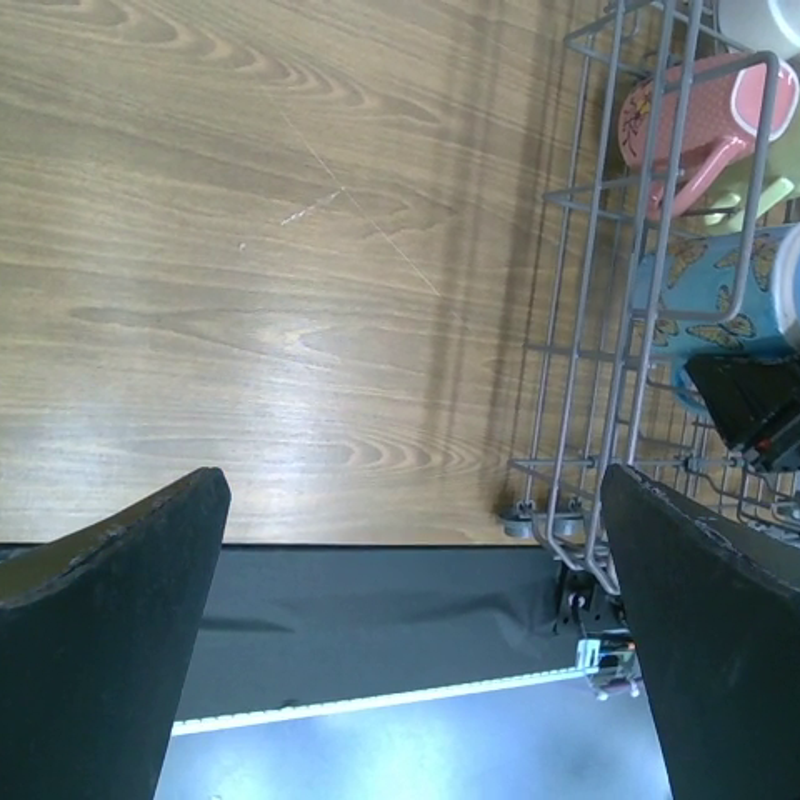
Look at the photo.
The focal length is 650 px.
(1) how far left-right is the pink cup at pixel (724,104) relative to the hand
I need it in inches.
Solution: It comes to 7.7 inches to the right.
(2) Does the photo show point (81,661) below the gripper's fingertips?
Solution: Yep.
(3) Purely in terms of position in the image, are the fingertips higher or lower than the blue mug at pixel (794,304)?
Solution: In the image, the fingertips appear lower than the blue mug at pixel (794,304).
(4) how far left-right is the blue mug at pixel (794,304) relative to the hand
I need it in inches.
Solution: It comes to 9.0 inches to the right.
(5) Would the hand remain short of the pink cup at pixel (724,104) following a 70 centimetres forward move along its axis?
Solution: Nope.
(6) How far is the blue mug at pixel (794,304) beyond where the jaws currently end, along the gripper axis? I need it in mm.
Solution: 213 millimetres ahead.
